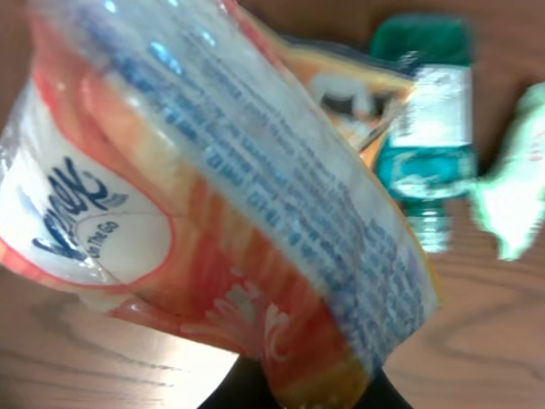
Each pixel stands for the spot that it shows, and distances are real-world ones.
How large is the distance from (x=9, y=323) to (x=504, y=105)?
0.43 metres

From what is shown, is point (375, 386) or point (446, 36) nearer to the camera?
point (375, 386)

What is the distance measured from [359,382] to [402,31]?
0.26 m

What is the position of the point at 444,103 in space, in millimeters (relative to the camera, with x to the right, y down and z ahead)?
(121, -71, 250)

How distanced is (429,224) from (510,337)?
134 mm

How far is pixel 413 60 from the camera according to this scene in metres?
0.25

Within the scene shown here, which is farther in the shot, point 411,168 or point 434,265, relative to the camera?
point 434,265

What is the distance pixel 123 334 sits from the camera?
289 mm

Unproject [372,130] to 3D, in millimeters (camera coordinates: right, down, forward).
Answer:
(70, -52, 253)

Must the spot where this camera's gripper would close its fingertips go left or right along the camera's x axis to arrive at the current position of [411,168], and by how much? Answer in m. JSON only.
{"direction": "right", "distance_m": 0.094}

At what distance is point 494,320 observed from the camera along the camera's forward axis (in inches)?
11.76

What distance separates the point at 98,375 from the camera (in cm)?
28.9

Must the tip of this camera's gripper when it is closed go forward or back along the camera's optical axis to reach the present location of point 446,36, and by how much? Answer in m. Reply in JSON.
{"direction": "forward", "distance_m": 0.156}

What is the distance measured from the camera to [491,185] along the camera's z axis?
256 mm

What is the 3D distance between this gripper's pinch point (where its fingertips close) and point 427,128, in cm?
20.7

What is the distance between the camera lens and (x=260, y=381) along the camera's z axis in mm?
66

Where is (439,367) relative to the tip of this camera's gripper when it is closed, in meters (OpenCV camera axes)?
(0.135, 0.103, 0.203)

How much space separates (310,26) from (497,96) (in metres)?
0.17

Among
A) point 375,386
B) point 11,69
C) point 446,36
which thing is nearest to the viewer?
point 375,386

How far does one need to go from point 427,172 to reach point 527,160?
72mm

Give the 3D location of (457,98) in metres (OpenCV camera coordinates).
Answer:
(0.130, -0.075, 0.251)

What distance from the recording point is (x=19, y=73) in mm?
282

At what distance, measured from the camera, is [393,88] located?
252mm

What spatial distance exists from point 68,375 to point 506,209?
351 millimetres

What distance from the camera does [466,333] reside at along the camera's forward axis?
29.8 centimetres

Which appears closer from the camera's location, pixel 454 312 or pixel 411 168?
pixel 411 168

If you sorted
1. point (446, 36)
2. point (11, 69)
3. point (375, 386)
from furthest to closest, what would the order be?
point (11, 69)
point (446, 36)
point (375, 386)
